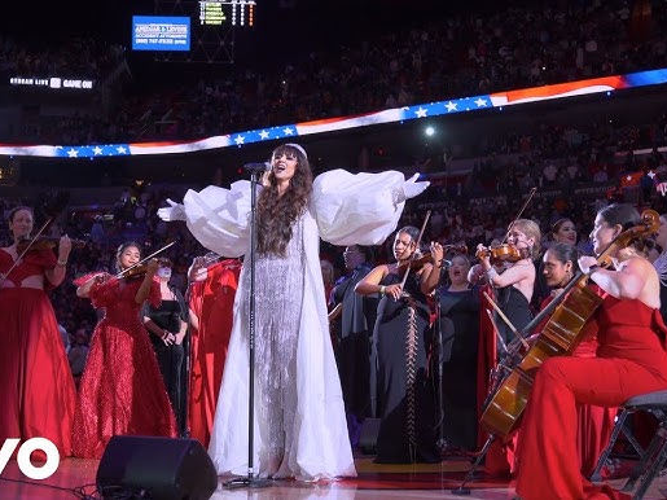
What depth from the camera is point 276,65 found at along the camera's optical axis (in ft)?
98.0

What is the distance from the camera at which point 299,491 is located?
14.6 ft

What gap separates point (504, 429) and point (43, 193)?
27938 mm

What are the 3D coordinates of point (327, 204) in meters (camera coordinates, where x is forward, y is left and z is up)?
(5.07, 0.04, 0.26)

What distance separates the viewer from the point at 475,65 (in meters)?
24.4

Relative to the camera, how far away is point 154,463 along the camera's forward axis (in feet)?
11.7

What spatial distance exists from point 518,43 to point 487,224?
749 centimetres

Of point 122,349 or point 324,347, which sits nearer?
point 324,347

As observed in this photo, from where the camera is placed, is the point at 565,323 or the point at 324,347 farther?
the point at 324,347

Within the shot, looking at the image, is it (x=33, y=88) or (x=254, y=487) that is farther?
(x=33, y=88)

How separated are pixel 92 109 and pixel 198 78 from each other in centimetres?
444

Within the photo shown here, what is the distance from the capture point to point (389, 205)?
491 centimetres

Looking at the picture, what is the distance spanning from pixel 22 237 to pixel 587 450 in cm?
394

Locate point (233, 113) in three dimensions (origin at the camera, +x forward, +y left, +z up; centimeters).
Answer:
(2782, 315, 432)

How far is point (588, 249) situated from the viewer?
7.28 metres

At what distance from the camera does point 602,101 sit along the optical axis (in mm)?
23133

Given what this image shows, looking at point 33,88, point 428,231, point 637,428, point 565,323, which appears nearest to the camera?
point 565,323

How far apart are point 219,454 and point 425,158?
67.0ft

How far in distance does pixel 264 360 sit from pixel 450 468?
60.8 inches

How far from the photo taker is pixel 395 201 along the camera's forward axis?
498cm

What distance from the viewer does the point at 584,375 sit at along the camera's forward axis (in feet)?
12.5

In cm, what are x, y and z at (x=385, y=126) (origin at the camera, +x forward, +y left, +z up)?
(2494, -146, 349)

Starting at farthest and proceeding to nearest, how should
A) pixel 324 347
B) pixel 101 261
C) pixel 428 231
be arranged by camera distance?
pixel 101 261
pixel 428 231
pixel 324 347
